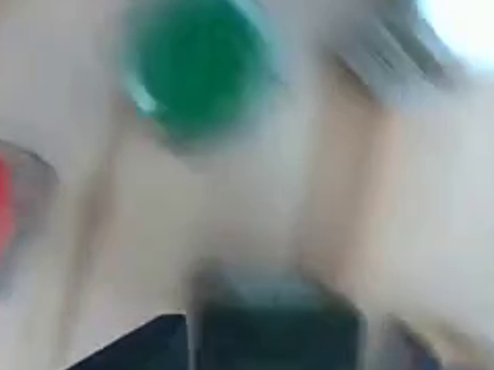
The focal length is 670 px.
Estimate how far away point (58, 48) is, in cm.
27.7
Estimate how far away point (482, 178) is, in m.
0.318
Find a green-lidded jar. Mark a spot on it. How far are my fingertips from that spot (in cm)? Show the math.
Where the fingertips would meet: pixel (376, 341), depth ≈ 10.9 cm
Green-lidded jar: pixel (199, 48), depth ≈ 18.2 cm
Forward = object depth - fingertip depth = 18.2 - 10.9 = 7.3 cm
Right of the fingertips ≈ -4.1 cm
Down from the fingertips ≈ -6.8 cm
Straight-line distance = sqrt(forward^2 + right^2 + down^2) = sqrt(7.3^2 + (-4.1)^2 + (-6.8)^2) = 10.8 cm
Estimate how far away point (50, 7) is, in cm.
27.5
